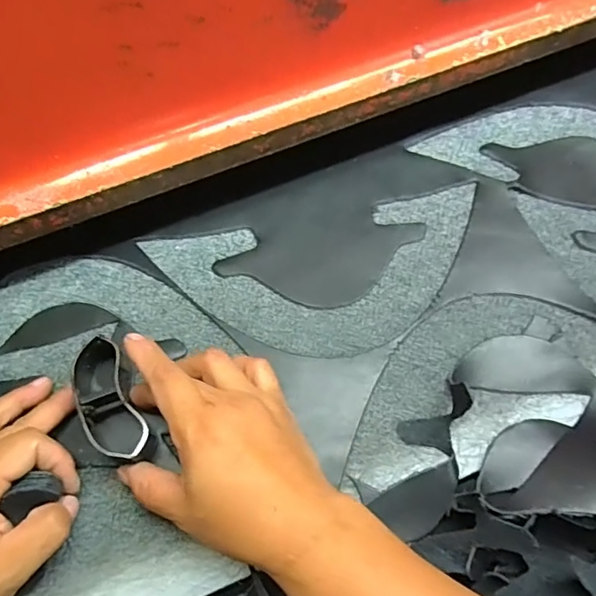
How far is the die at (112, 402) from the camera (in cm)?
32.9
